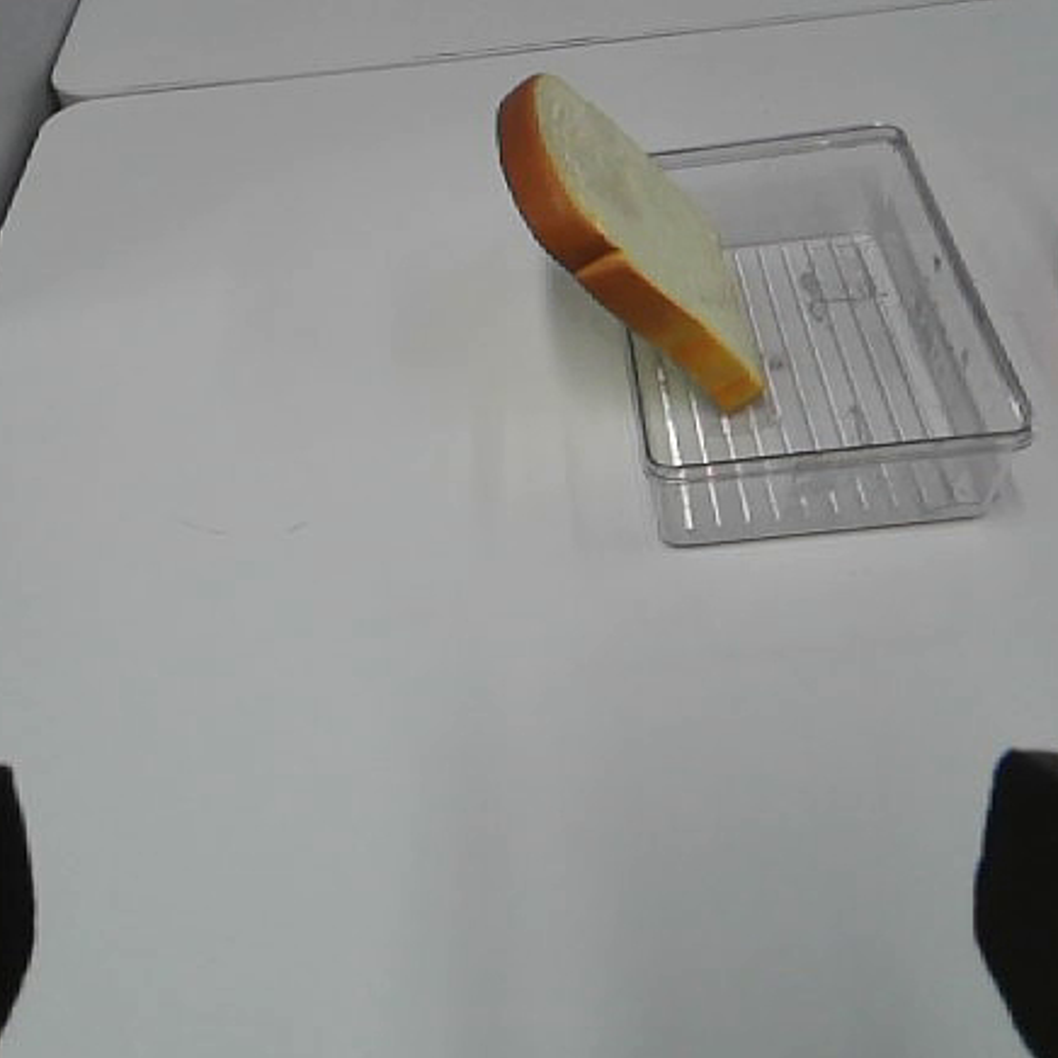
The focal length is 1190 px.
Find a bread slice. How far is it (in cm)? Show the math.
Location: (600, 205)
Edges: (500, 106), (763, 369)
Size in the image = sqrt((763 - 500)**2 + (369 - 106)**2) = 372 px
Real size ~ 14.5 cm
Depth = focal length * real size / size in the image = 1190 * 14.5 / 372 = 46.4 cm
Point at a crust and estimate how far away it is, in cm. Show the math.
Location: (537, 185)
Edges: (500, 104), (726, 411)
Size in the image = sqrt((726 - 500)**2 + (411 - 104)**2) = 381 px
Real size ~ 14.6 cm
Depth = focal length * real size / size in the image = 1190 * 14.6 / 381 = 45.6 cm
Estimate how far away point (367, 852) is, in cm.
38.1
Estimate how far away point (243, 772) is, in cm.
40.4
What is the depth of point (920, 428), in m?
0.474
